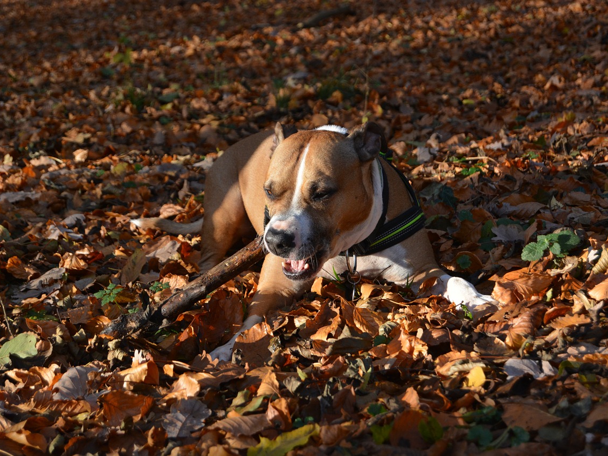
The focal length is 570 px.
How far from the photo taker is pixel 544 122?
22.0 feet

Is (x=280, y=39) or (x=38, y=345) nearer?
(x=38, y=345)

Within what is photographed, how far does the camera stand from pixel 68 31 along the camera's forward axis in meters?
14.7

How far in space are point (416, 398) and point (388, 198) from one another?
74.7 inches

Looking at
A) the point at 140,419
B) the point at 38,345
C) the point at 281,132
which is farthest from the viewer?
the point at 281,132

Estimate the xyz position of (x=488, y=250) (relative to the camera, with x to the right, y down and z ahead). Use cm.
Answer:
(130, 16, 402)

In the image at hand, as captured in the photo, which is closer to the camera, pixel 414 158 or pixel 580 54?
pixel 414 158

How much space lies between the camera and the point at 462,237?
4.32 m

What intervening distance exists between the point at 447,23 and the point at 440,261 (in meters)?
8.98

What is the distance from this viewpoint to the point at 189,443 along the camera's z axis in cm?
244

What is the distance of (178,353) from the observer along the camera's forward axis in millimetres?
3373

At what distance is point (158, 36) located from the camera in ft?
44.7

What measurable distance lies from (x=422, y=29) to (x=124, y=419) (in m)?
10.8

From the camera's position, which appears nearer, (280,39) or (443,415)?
(443,415)

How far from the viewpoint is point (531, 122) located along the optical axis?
6.85m

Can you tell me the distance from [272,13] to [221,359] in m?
13.0

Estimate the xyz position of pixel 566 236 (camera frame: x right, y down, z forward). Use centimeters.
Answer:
(158, 5, 344)

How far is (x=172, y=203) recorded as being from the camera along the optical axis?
6109 millimetres

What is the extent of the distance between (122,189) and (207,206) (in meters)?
1.56

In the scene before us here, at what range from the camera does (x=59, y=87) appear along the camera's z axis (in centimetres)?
1025

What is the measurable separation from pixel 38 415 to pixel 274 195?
178cm

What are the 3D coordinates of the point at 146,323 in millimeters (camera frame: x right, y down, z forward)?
(-951, 574, 3466)

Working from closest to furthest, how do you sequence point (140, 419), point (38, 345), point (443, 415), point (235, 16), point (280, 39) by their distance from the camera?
point (443, 415) < point (140, 419) < point (38, 345) < point (280, 39) < point (235, 16)
